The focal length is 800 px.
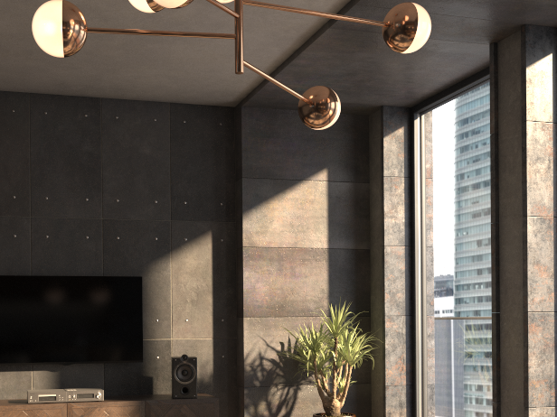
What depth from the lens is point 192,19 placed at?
5.20 m

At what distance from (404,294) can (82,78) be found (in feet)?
10.5

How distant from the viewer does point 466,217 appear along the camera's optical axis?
20.8 ft

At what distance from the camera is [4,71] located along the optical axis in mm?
6083

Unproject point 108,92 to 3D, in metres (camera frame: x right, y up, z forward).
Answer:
(-1.40, 0.94, 6.68)

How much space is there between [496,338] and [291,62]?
241cm

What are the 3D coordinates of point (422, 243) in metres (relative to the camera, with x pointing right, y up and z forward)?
(1.22, -0.30, 6.92)

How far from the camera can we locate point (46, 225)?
6507 mm

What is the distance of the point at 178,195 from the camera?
22.7ft

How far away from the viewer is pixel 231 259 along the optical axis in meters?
7.00

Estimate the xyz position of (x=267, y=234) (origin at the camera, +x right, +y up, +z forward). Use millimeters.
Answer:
(-99, -225, 6941)

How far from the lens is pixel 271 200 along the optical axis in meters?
7.00

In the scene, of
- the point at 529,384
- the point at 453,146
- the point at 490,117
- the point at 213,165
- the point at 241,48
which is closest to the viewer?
the point at 241,48

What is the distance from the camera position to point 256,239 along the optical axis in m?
6.90

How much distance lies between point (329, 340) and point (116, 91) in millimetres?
2729

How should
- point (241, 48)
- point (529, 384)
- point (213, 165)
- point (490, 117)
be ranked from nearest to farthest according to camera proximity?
point (241, 48) → point (529, 384) → point (490, 117) → point (213, 165)

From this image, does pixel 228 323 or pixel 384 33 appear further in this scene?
pixel 228 323

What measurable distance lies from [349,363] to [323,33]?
260 cm

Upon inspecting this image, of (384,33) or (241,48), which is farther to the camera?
(384,33)

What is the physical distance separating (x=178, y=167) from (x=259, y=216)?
2.66 feet

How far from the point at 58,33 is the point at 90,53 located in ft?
10.0

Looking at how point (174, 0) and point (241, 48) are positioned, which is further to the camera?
point (241, 48)

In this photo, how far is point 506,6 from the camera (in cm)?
504
